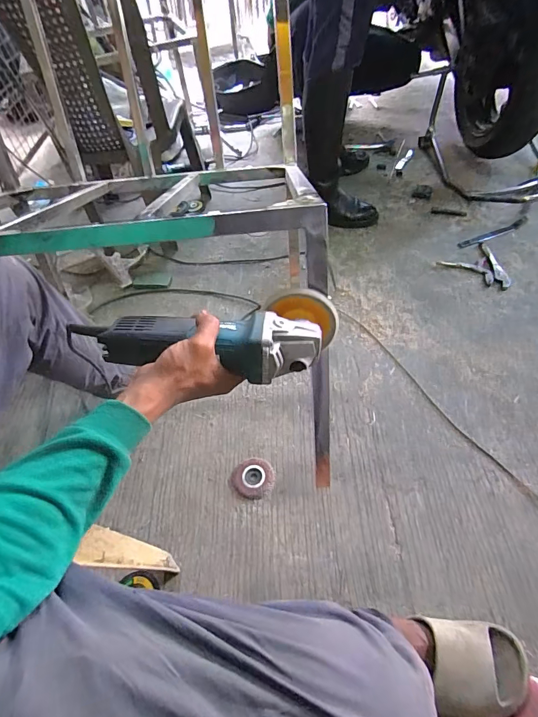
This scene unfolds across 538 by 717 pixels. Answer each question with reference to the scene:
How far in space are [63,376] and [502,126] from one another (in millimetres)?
1699

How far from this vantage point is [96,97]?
3.476 ft

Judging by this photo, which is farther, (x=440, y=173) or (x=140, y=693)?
(x=440, y=173)

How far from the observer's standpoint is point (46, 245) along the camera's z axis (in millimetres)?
459

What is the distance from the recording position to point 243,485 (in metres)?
0.839

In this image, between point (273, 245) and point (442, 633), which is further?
point (273, 245)

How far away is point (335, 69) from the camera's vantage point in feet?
3.846

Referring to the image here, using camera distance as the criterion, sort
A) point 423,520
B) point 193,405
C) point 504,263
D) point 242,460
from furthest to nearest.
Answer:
point 504,263, point 193,405, point 242,460, point 423,520

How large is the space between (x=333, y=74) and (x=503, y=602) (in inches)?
56.14

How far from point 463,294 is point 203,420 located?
884 millimetres

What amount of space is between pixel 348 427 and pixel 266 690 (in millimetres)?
740

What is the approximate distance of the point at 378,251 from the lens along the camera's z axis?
1.360 metres

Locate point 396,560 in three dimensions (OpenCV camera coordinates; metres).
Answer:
(0.252, 0.397, 0.753)

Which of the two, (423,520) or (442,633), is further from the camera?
(423,520)

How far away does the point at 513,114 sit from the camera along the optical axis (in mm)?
1411

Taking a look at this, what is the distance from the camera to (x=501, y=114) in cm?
146.1

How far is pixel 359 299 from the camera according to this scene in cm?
119.7

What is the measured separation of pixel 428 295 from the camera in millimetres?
1202

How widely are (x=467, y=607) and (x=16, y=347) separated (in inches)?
34.18

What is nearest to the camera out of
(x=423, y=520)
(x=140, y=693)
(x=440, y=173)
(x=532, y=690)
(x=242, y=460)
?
(x=140, y=693)

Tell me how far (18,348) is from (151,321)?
246 mm

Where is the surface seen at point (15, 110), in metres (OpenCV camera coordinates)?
(-1.203, -1.177, 1.812)

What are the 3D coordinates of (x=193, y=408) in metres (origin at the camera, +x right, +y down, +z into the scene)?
(-0.200, 0.134, 1.013)
